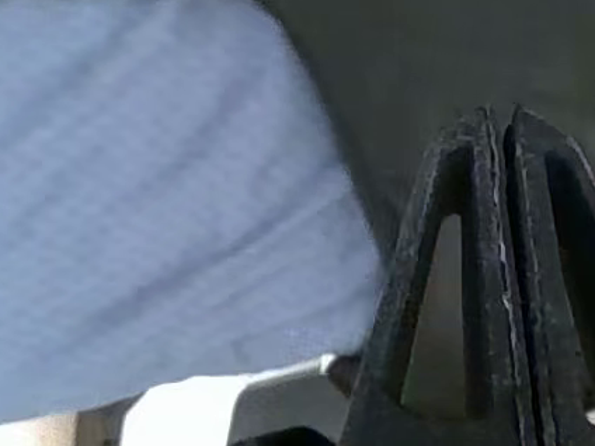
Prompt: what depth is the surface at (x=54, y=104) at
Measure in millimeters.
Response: Around 339 mm.

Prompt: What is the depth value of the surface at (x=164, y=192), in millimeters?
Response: 365 mm from the camera.

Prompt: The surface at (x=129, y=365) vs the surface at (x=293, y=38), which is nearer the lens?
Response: That would be the surface at (x=293, y=38).

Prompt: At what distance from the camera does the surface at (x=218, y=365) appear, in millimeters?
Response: About 449 mm.

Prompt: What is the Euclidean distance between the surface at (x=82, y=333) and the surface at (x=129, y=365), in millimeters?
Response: Around 34 mm.

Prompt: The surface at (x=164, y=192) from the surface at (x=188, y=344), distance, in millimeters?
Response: roughly 83 mm

